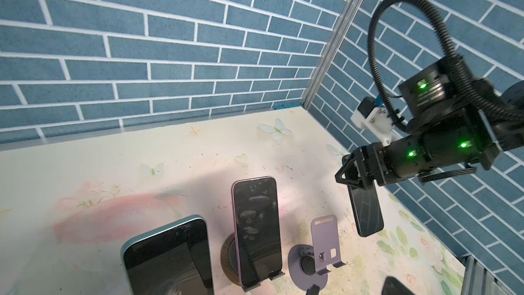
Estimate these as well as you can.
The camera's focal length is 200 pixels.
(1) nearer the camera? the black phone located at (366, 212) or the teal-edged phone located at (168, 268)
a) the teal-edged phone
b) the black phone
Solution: a
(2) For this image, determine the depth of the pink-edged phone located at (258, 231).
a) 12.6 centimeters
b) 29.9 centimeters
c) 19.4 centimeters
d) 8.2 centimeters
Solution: b
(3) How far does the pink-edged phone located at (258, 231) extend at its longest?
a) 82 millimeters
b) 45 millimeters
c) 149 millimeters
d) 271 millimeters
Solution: c
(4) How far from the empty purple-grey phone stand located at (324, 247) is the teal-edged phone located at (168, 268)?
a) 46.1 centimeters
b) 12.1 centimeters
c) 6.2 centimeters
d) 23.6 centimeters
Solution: d
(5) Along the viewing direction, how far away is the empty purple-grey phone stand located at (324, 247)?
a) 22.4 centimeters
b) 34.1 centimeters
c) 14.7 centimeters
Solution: b
